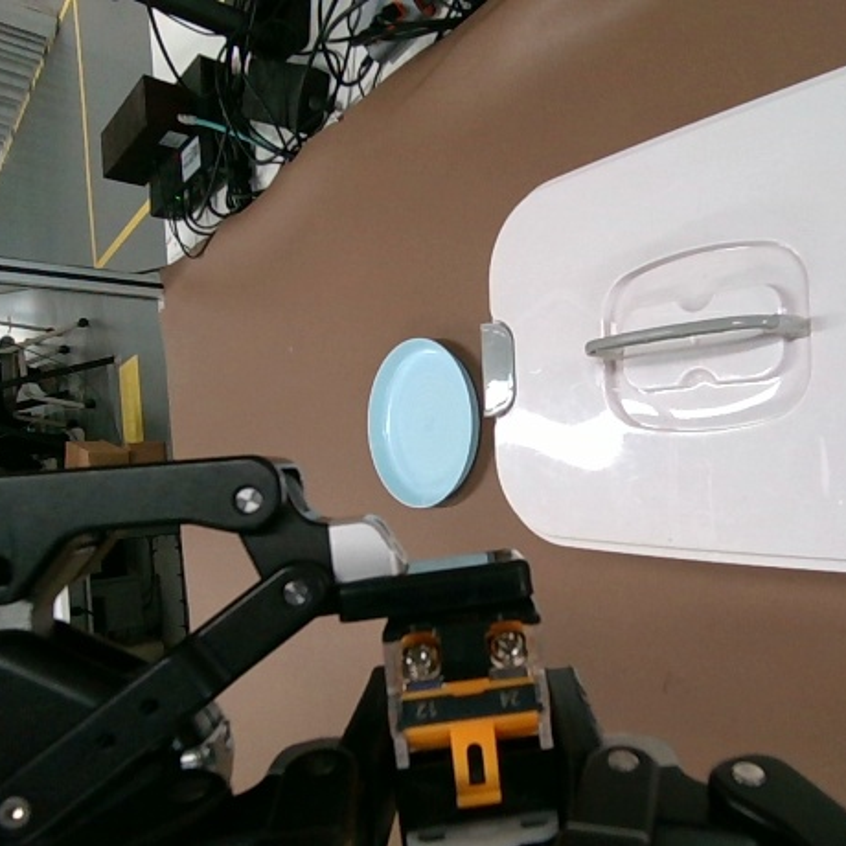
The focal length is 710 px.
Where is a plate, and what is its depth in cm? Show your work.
Pixel: (423, 409)
Edge pixels: (423, 339), (423, 506)
Size in the image = 506 - 339 = 167 px
Real size ≈ 17.9 cm
Distance from the camera = focal length × real size / size in the image = 710 × 17.9 / 167 = 76.1 cm
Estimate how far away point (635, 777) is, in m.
0.11
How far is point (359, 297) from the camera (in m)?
0.87
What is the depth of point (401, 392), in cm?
79.5
